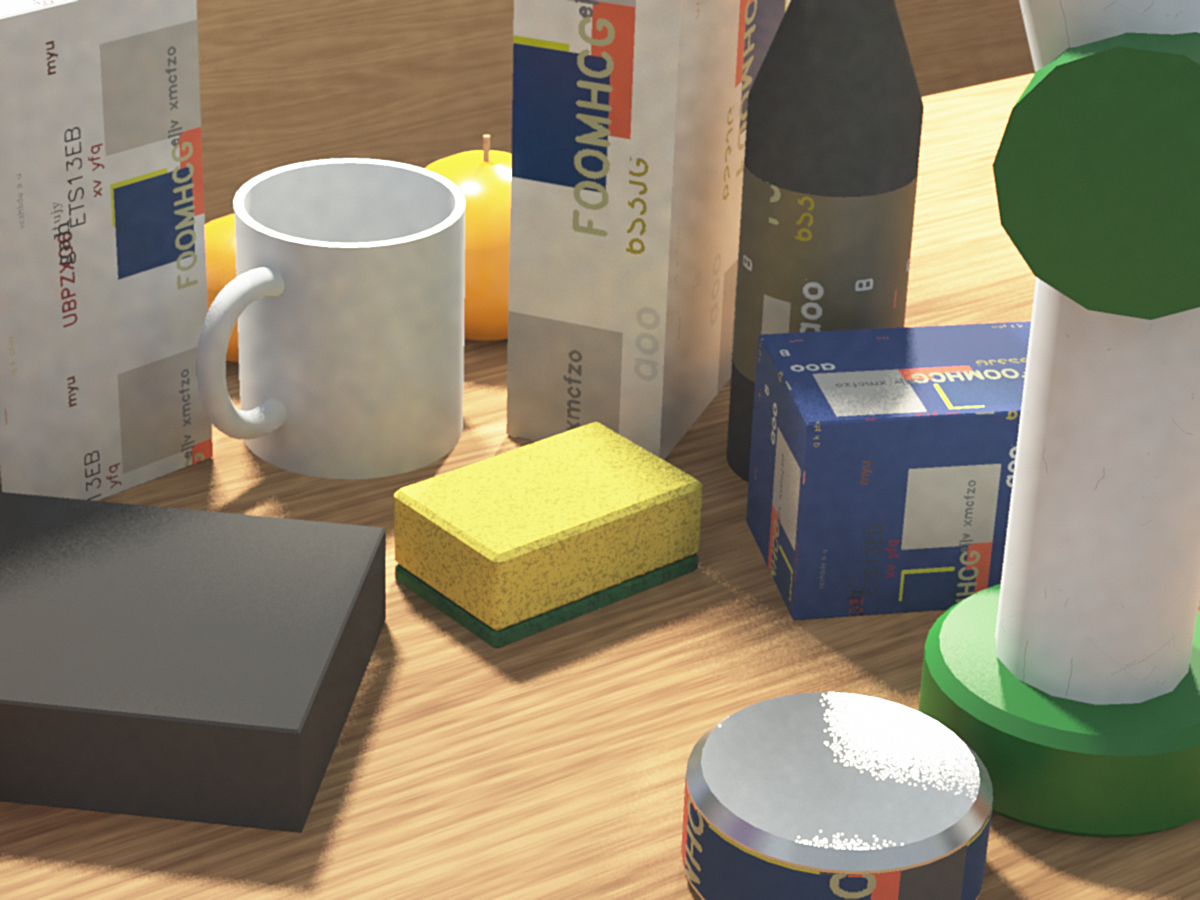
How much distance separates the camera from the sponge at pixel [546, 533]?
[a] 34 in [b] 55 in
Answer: a
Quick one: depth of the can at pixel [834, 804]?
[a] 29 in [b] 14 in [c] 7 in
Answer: a
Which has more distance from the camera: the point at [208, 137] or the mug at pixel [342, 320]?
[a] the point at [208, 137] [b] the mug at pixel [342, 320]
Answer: a
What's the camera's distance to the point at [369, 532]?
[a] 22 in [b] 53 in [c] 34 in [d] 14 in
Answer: c
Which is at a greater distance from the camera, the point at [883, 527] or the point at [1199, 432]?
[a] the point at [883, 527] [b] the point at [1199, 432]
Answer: a
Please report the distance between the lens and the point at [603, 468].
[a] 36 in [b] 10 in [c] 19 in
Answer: a
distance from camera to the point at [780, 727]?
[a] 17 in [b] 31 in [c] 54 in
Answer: b
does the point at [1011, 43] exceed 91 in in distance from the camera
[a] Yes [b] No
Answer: b
